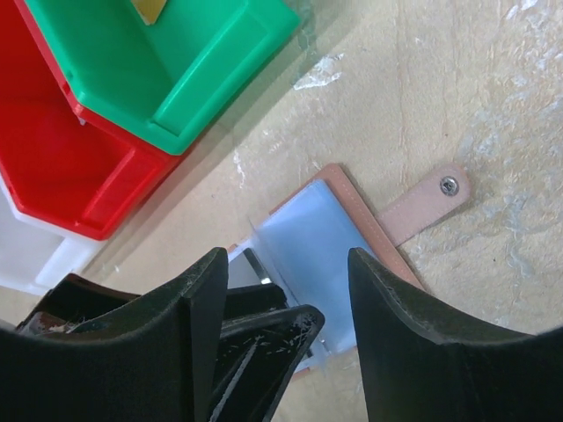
Input: Need depth of the point at <281, 274> from the camera.
[A] 21 inches
[B] 10 inches
[C] 5 inches
Output: B
Input: please estimate depth for the point at <130, 280>
[A] 10 inches
[B] 14 inches
Output: B
Input: In the actual world, the point at <218, 266> is how far from the point at <388, 51>?
[A] 3 inches
[B] 6 inches
[C] 12 inches
Output: B
Input: Which is the far one, the point at <218, 266> or the point at <354, 122>?
[A] the point at <354, 122>
[B] the point at <218, 266>
Output: A
Input: Give an estimate of the distance between the point at <130, 280> and the point at <281, 274>.
[A] 7 inches
[B] 3 inches
Output: A
Input: which one closer to camera, the point at <388, 51> or the point at <55, 83>?
[A] the point at <55, 83>
[B] the point at <388, 51>
Output: B
